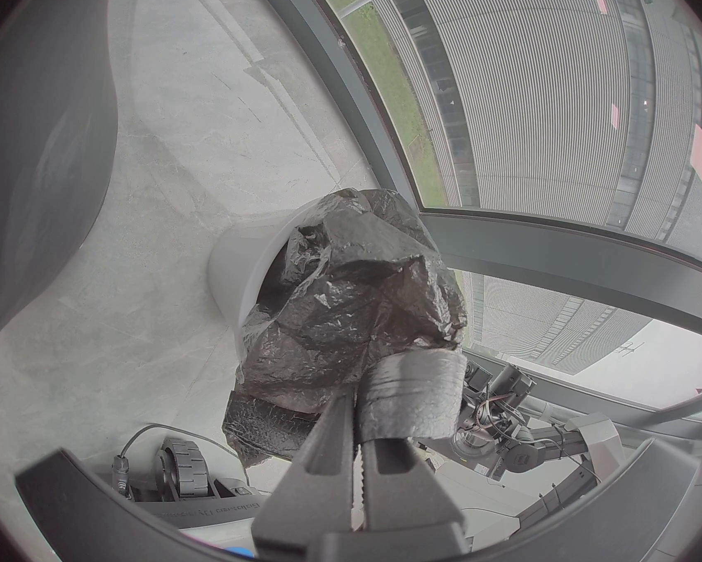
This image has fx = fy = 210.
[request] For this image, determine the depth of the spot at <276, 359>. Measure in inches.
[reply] 3.7 inches.
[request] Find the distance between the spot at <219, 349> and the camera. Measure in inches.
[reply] 13.3 inches.
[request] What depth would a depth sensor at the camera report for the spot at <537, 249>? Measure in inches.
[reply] 15.5 inches.
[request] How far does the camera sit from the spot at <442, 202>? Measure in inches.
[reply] 22.6 inches.
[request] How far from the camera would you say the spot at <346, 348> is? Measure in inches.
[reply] 3.6 inches.
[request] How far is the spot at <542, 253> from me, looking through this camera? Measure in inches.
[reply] 15.1 inches.
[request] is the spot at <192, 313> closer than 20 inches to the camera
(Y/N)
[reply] Y.
